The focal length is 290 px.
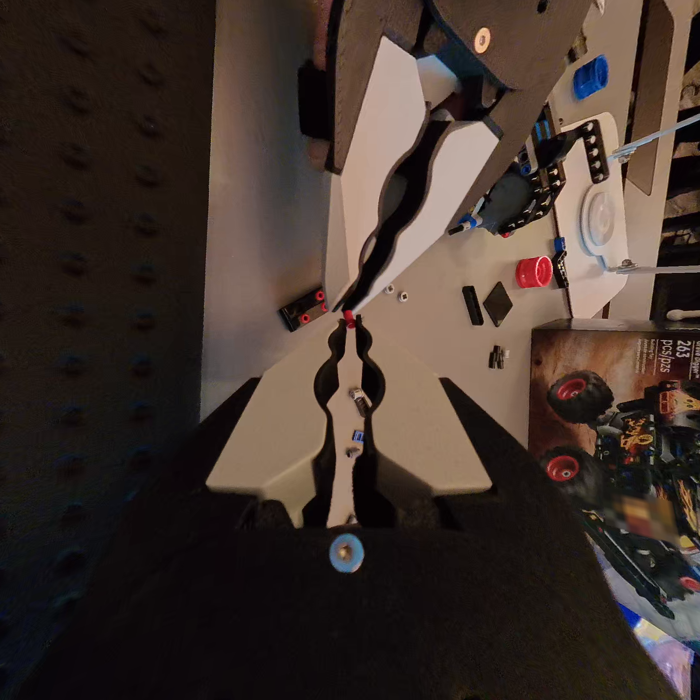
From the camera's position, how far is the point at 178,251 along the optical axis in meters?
0.143

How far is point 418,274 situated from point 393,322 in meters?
0.046

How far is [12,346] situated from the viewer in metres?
0.116

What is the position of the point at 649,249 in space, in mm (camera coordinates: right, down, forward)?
(479, -161, 470)

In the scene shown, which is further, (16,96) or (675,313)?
(675,313)

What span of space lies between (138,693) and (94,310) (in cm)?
13.7

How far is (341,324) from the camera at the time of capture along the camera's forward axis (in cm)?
12.6

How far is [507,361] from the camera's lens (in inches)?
12.23

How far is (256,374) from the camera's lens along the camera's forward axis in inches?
7.23

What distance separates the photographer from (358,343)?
0.423ft

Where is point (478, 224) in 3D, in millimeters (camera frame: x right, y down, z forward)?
(112, -109, 255)

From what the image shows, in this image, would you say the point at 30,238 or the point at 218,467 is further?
the point at 30,238

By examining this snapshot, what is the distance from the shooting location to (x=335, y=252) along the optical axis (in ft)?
0.434

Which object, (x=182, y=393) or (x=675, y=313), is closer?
(x=182, y=393)

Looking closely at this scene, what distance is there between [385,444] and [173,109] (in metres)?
0.173

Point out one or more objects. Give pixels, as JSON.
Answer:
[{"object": "red pin", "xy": [349, 317]}]

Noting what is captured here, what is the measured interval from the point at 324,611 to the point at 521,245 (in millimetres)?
353

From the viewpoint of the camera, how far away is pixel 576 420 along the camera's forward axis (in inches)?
11.70
